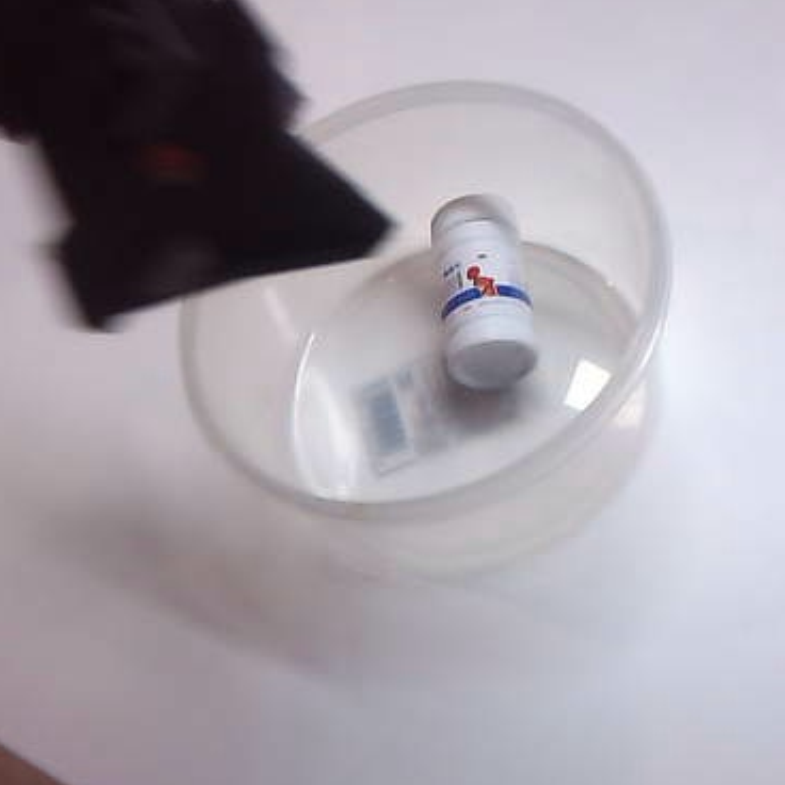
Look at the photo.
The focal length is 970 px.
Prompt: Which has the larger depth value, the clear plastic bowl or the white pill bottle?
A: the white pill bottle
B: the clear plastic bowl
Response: B

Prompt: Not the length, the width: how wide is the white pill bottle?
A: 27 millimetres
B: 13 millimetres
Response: A

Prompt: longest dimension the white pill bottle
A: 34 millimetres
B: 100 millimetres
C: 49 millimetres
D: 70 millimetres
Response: D

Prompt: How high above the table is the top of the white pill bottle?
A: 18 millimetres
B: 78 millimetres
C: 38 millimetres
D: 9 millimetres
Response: C

